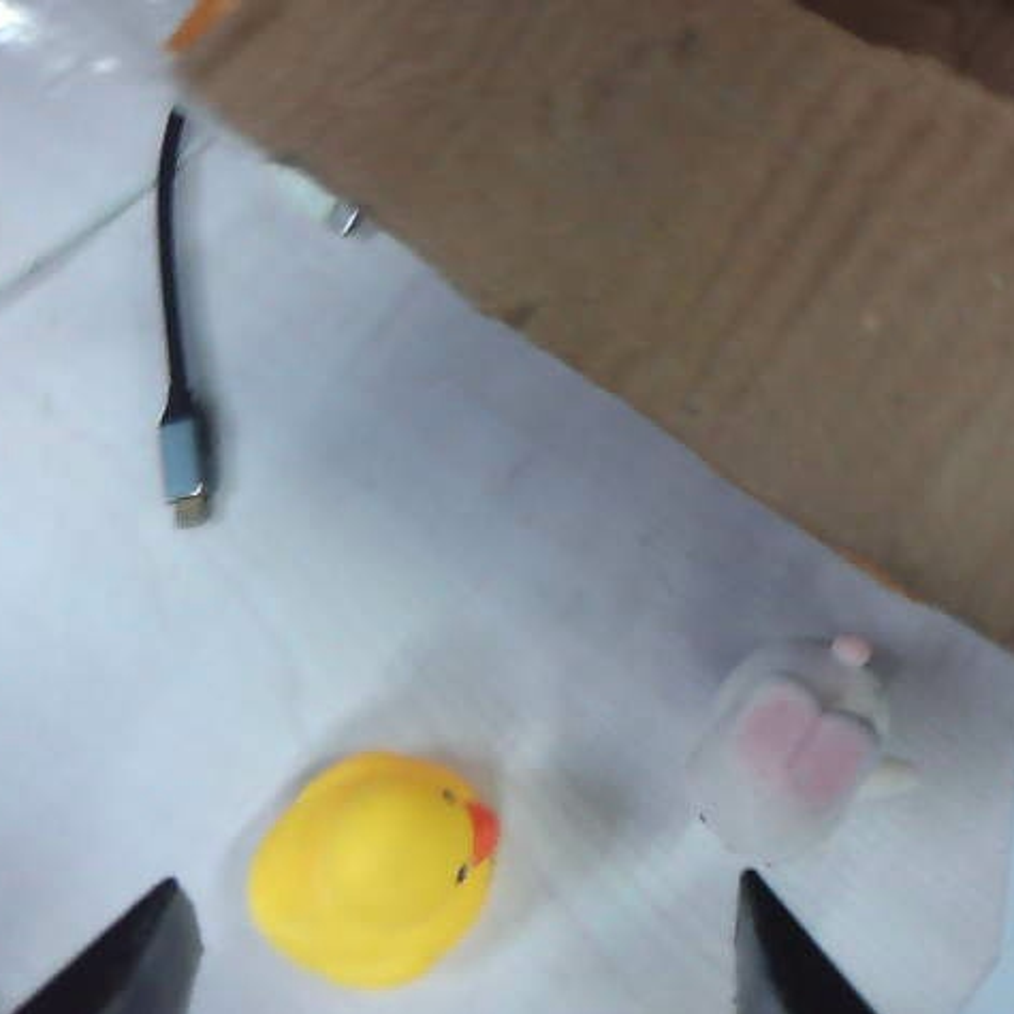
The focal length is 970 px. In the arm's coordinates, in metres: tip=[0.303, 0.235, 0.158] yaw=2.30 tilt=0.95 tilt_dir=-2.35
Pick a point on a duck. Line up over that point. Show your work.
Duck: at (370, 876)
Where the gripper would land: (577, 907)
Offset right in the image ≈ -0.036 m
Offset up in the image ≈ 0.004 m
Image right, in the arm's axes = (cos(yaw), sin(yaw)) = (cos(2.30), sin(2.30)) = (-0.666, 0.746)
Image up, in the arm's axes = (-sin(yaw), cos(yaw)) = (-0.746, -0.666)
Move = offset right × image right + offset up × image up = -0.036 × (-0.666, 0.746) + 0.004 × (-0.746, -0.666) = (0.021, -0.030) m
New position = tip + move = (0.303, 0.235) + (0.021, -0.030) = (0.324, 0.205) m
Distance to move = √(0.021² + (-0.030)²) = 0.037 m
Lined up already (within 0.02 m)? 0.037 ≥ 0.02, so no
